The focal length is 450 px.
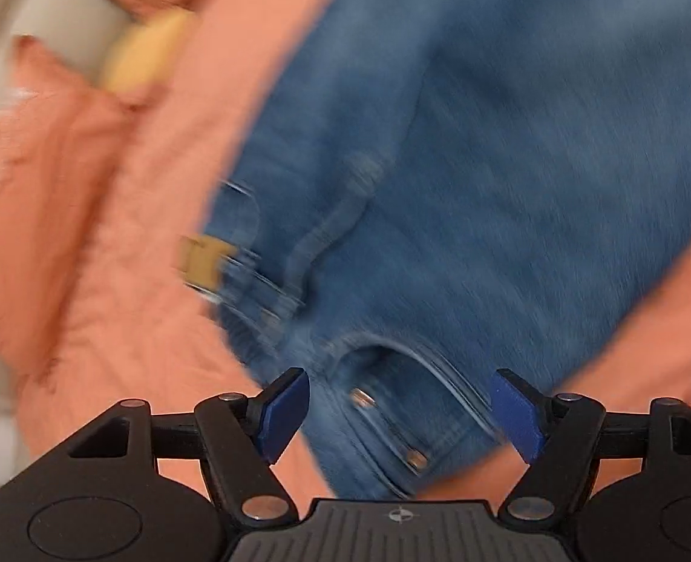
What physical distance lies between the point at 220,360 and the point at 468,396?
0.27 m

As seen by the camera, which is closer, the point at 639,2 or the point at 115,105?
the point at 639,2

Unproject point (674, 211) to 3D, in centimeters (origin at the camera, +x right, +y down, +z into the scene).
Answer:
(18.0, -3.8, 19.7)

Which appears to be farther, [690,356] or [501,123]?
[501,123]

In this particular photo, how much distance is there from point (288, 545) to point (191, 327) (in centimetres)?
44.5

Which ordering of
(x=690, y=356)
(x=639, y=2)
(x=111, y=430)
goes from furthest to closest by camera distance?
(x=639, y=2) > (x=690, y=356) > (x=111, y=430)

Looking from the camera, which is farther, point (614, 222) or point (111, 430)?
point (614, 222)

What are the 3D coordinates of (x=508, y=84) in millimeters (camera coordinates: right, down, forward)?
(107, -133, 266)

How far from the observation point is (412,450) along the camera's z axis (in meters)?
0.24

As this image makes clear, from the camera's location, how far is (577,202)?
233mm

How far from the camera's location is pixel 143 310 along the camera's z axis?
0.55 m

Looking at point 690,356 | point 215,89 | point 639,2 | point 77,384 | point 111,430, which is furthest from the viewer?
point 77,384

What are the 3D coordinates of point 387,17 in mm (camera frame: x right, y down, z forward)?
(34, -248, 370)

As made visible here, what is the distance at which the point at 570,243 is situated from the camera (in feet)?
0.76

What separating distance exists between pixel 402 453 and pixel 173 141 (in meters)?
0.56

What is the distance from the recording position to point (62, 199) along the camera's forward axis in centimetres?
71.6

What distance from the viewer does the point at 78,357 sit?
27.58 inches

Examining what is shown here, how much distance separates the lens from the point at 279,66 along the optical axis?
458 millimetres

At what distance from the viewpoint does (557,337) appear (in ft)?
0.75

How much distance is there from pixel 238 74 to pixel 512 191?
1.393 feet

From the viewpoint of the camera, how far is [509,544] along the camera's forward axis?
0.170ft

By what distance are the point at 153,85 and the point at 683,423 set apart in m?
0.87
